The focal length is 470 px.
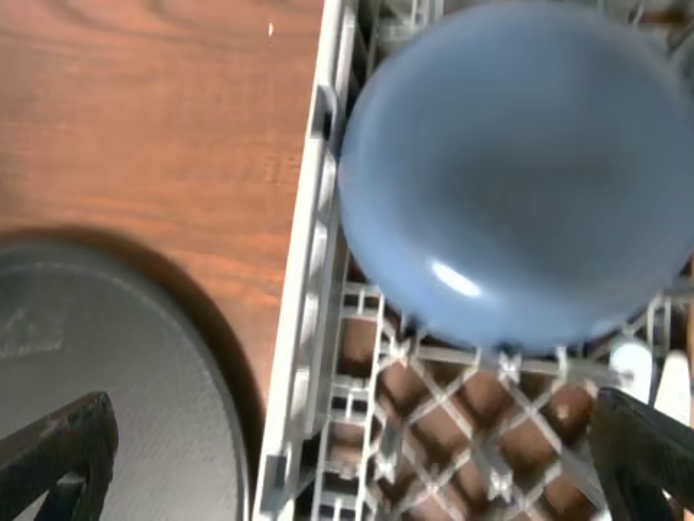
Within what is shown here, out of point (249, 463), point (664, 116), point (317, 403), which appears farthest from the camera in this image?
point (249, 463)

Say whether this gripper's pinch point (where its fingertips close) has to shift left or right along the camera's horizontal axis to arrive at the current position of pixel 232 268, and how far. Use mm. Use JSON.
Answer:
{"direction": "left", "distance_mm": 85}

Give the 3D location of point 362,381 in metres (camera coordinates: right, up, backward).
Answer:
(0.010, -0.078, -0.303)

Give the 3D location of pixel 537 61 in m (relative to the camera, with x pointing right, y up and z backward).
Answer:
(0.093, 0.097, -0.227)

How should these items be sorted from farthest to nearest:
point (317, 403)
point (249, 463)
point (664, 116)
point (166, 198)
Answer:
1. point (166, 198)
2. point (249, 463)
3. point (317, 403)
4. point (664, 116)

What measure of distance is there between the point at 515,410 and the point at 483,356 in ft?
0.13

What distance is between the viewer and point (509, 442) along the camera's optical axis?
0.30 m

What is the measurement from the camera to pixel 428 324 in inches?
9.84

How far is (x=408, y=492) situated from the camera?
0.30 meters

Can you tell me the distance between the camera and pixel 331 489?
11.92 inches

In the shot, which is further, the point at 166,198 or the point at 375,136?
the point at 166,198

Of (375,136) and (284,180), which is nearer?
(375,136)

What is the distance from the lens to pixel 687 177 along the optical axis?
8.53 inches

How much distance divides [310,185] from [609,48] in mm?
160

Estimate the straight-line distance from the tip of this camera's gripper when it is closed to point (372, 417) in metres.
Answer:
0.22

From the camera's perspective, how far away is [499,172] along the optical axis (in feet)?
0.73

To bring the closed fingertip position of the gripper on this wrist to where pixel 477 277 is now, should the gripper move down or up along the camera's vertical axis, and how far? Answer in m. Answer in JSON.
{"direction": "up", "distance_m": 0.027}

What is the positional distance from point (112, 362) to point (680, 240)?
1.193 feet

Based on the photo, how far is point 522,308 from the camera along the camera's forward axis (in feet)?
0.73

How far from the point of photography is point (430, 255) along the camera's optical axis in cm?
22.8

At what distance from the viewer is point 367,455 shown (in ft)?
0.97

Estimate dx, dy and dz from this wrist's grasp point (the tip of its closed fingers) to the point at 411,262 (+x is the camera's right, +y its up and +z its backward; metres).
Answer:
(0.031, 0.033, -0.137)

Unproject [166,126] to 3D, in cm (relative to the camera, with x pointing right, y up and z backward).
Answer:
(-14.3, 10.7, -37.4)

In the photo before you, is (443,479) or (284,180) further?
(284,180)

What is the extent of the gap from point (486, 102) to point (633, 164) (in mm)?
75

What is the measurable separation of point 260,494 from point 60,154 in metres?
0.32

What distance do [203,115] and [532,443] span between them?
1.098 feet
